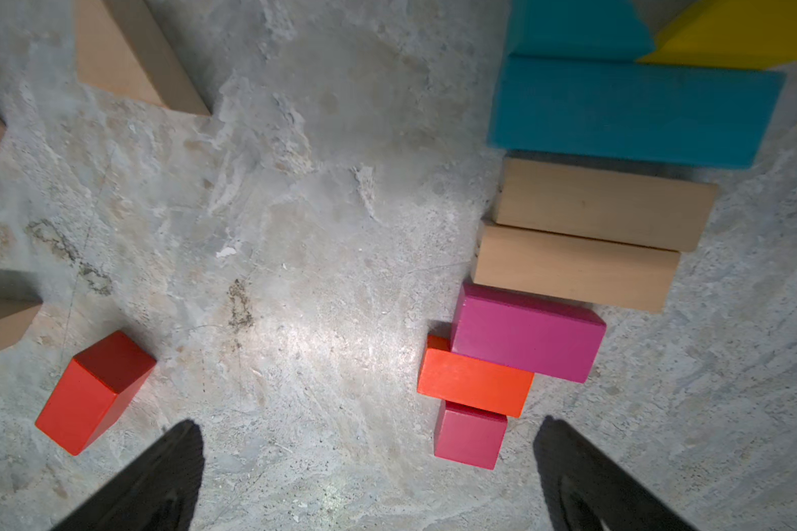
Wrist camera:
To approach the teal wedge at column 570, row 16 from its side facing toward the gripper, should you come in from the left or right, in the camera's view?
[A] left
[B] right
[A]
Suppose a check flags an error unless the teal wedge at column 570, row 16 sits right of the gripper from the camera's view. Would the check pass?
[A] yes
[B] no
[A]
